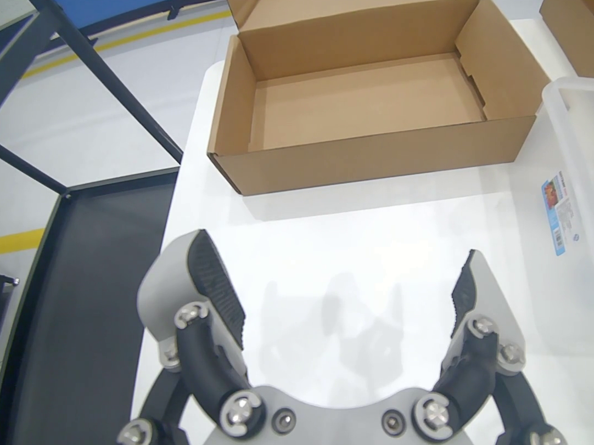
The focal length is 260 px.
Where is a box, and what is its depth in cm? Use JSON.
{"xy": [365, 63], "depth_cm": 35.9}
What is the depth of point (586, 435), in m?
0.172
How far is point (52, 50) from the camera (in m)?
1.491
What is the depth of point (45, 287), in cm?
47.6
